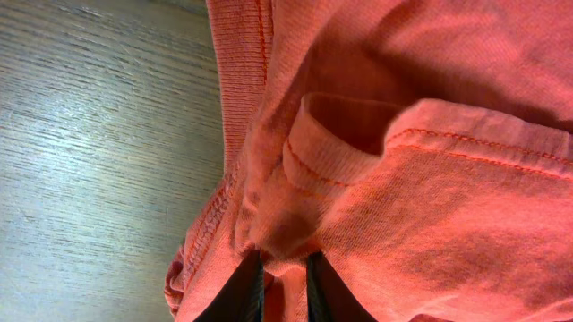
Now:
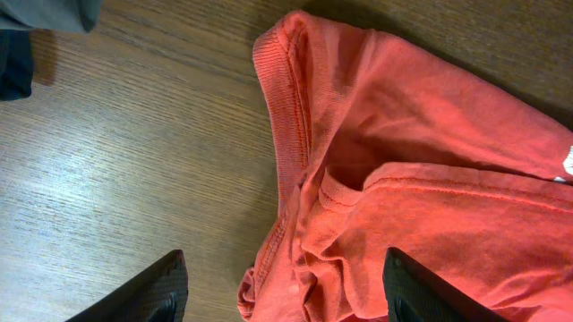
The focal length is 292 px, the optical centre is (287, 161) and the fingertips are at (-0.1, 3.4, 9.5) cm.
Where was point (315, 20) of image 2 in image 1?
out of view
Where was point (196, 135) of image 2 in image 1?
[141, 110]
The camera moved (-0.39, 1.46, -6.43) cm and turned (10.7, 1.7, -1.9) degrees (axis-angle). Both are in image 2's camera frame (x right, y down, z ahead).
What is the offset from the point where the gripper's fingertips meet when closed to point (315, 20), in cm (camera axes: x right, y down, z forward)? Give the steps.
Match in image 1: out of view, so can't triangulate
Depth ≈ 13.3 cm
Right of the camera = (x − centre x) × depth / focal length = (315 − 287) × 13.3 / 292 = 1.3 cm
Down from the camera = (y − centre y) × depth / focal length = (20 − 161) × 13.3 / 292 = -6.4 cm
Offset = (right, down, depth) − fingertips = (1.3, -6.4, 13.3) − (-0.1, 3.4, 9.5) = (1.4, -9.8, 3.8) cm
If I closed now, would that point be between the fingertips? no
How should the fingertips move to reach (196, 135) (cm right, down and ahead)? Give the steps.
Match in image 1: (141, 110)
Lens distortion: small
With the camera's turn undone = (141, 110) rotated by (-10.7, -1.7, 1.9) degrees = (133, 160)
Shift in x = 133 − 196 = -63 px
Pixels from centre = 133 − 287 = -154 px
Depth = (focal length × move right − pixels from centre × move ahead) / shift = (292 × (-0.39) − (-154) × (-6.43)) / (-63) = (-113.88 − 990.22) / (-63) = -1104.1 / (-63) = 17.5 cm
Right of the camera = (x − centre x) × depth / focal length = (196 − 287) × 17.5 / 292 = -5.5 cm
Down from the camera = (y − centre y) × depth / focal length = (135 − 161) × 17.5 / 292 = -1.6 cm
Offset = (right, down, depth) − fingertips = (-5.5, -1.6, 17.5) − (-0.1, 3.4, 9.5) = (-5.4, -5.0, 8.0) cm
If I closed now, would that point be between the fingertips? no
